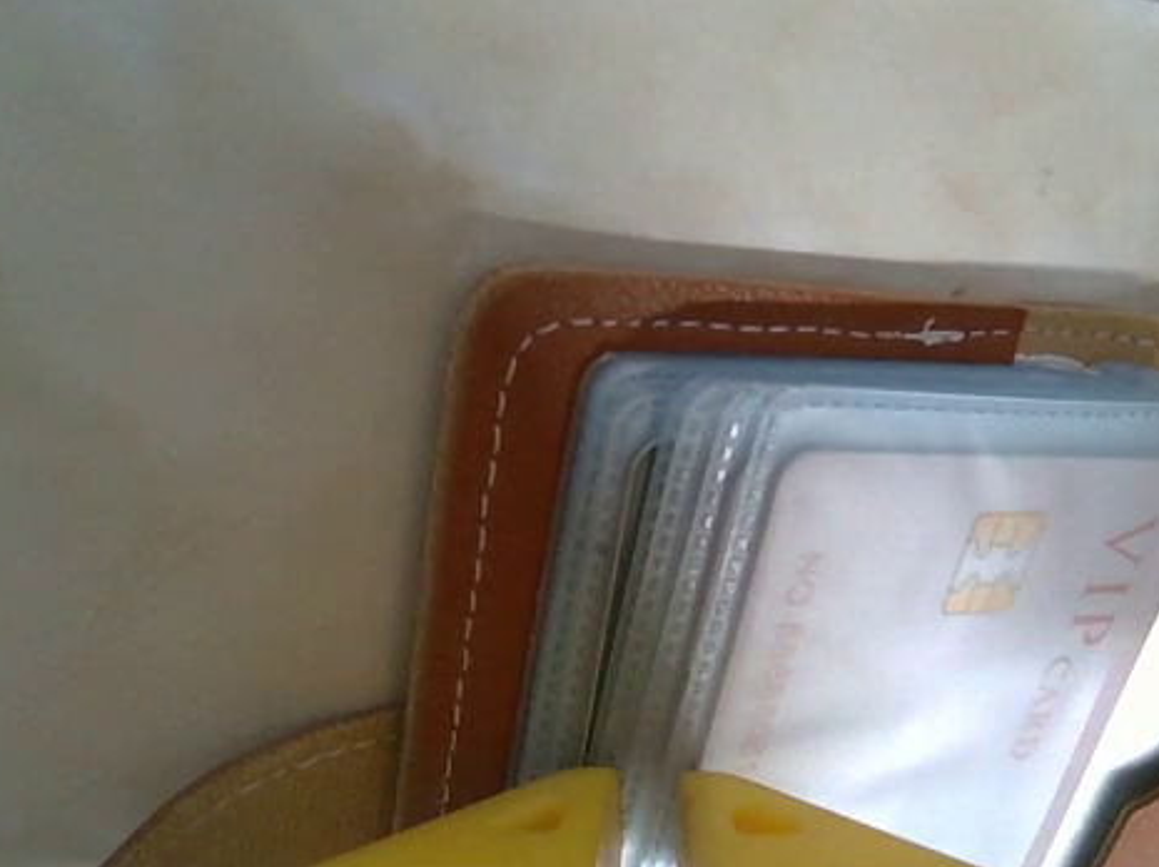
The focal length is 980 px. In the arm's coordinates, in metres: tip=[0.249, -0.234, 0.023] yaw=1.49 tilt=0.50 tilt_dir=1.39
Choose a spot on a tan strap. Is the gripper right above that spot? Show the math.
Tan strap: pixel (310, 798)
Spot straight below the gripper: (647, 816)
Gap right in the picture ≈ -0.029 m
Gap up in the picture ≈ 0.007 m
Picture right, in the arm's axes = (cos(yaw), sin(yaw)) = (cos(1.49), sin(1.49)) = (0.081, 0.997)
Picture up, in the arm's axes = (-sin(yaw), cos(yaw)) = (-0.997, 0.081)
Move = gap right × picture right + gap up × picture up = -0.029 × (0.081, 0.997) + 0.007 × (-0.997, 0.081) = (-0.009, -0.028) m
Target = tip + move = (0.249, -0.234) + (-0.009, -0.028) = (0.240, -0.262) m
Distance to move = √((-0.009)² + (-0.028)²) = 0.029 m
Lined up (within 0.02 m)? 0.029 ≥ 0.02, so no
